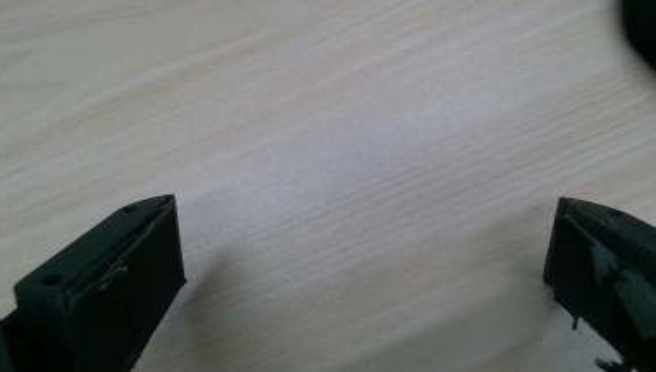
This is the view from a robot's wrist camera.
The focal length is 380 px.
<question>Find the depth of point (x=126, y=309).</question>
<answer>6.8 cm</answer>
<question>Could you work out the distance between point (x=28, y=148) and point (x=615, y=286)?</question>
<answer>16.8 cm</answer>
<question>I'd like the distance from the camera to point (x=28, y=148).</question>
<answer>12.7 cm</answer>
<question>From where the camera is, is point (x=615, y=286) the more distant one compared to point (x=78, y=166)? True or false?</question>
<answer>false</answer>
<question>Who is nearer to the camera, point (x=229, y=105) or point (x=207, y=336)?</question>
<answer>point (x=207, y=336)</answer>
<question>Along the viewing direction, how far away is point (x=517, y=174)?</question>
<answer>11.1 cm</answer>
